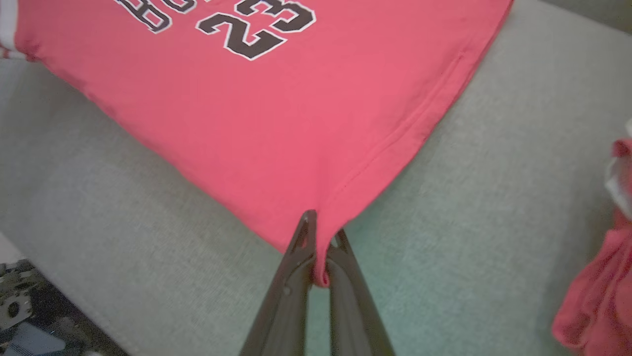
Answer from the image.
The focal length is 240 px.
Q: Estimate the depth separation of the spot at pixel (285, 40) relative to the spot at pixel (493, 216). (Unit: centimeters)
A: 4.2 centimetres
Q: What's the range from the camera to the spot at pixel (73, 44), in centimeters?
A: 20.1 centimetres
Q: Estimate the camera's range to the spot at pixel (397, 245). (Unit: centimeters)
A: 15.6 centimetres
